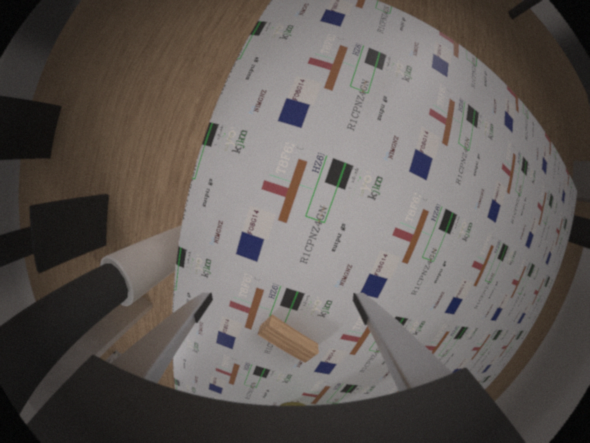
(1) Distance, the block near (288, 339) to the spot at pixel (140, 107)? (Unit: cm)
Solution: approx. 146.9 centimetres
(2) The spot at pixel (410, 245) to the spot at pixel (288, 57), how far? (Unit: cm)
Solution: approx. 27.2 centimetres
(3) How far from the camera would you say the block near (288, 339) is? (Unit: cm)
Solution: approx. 23.6 centimetres
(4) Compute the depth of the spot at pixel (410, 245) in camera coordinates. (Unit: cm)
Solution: approx. 23.1 centimetres
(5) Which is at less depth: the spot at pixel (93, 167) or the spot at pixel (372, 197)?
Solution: the spot at pixel (372, 197)
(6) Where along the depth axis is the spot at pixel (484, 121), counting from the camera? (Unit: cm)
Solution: approx. 19.3 centimetres
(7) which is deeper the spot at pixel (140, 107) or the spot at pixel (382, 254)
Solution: the spot at pixel (140, 107)
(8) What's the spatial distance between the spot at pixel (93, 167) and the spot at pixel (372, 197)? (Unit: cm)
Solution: approx. 180.9 centimetres
